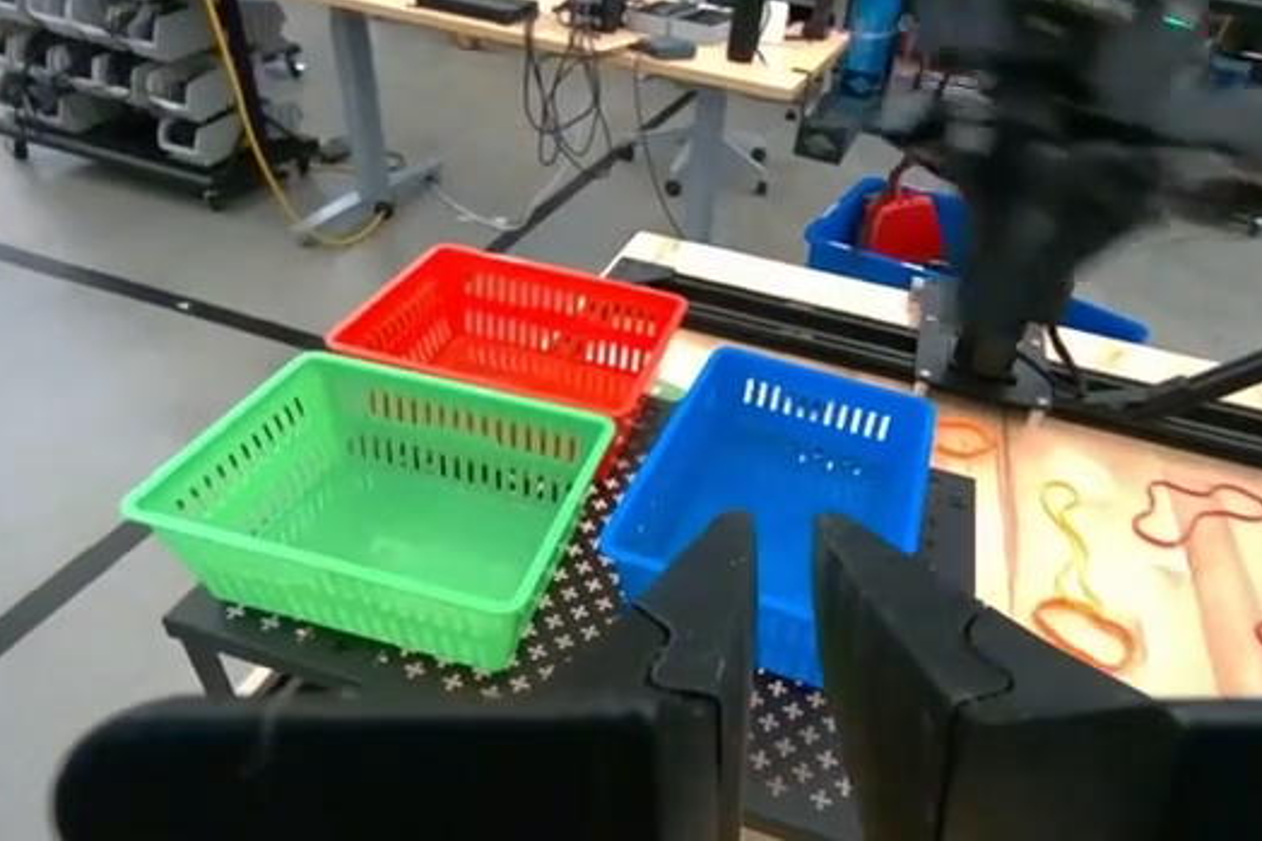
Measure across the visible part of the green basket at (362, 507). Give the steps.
True size ≈ 11.6 cm
Opposite edges: (326, 625), (395, 369)
Apparent size = √((395 − 326)² + (625 − 369)²) = 265 px
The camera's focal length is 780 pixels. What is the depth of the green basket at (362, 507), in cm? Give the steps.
Depth = focal length × true size / apparent size = 780 × 11.6 / 265 = 34.1 cm
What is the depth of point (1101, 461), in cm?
67.8
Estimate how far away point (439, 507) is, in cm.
36.5
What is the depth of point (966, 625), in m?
0.069
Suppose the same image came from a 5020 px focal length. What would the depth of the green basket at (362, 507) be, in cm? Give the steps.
Depth = focal length × true size / apparent size = 5020 × 11.6 / 265 = 219.7 cm
